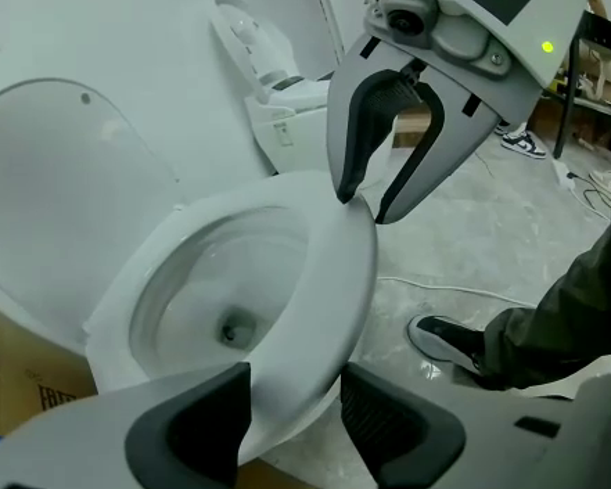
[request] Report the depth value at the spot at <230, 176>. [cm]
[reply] 88.7
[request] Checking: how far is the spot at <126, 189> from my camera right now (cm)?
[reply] 32.2
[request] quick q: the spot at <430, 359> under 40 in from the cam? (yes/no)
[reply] Yes.
